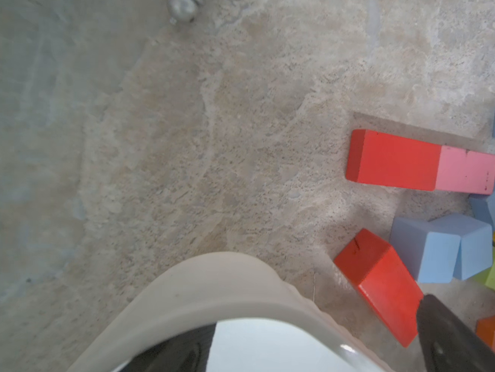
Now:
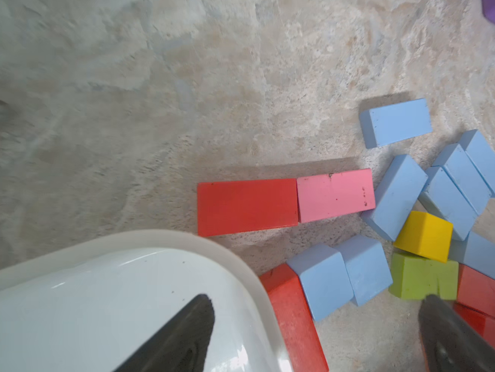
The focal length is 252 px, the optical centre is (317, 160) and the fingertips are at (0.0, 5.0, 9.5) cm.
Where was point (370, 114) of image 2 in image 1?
out of view
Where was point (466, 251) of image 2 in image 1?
out of view
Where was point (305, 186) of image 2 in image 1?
[446, 155]
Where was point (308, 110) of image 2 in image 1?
[461, 78]
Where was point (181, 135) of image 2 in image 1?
[359, 58]
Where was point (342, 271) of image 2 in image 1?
[457, 243]
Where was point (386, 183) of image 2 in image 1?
out of view
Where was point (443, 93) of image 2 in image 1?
out of view
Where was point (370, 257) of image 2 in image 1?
[479, 238]
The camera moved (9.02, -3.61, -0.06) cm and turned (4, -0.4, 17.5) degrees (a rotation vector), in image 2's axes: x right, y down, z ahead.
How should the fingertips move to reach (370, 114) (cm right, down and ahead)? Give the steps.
Match in image 1: out of view, so can't triangulate
Estimated depth ≈ 18.7 cm
Right of the camera ≈ 4.0 cm
Down from the camera ≈ -3.2 cm
From the fingertips = (right, down, depth) − fingertips = (4.0, -3.2, 18.7) − (0.0, 5.0, 9.5) = (4.0, -8.2, 9.2) cm
Is that point where the fingertips would close? no
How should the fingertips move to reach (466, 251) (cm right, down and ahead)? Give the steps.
Match in image 1: out of view, so can't triangulate
Estimated depth ≈ 21.7 cm
Right of the camera ≈ 12.9 cm
Down from the camera ≈ 7.3 cm
From the fingertips = (right, down, depth) − fingertips = (12.9, 7.3, 21.7) − (0.0, 5.0, 9.5) = (12.9, 2.3, 12.2) cm
Is that point where the fingertips would close? no
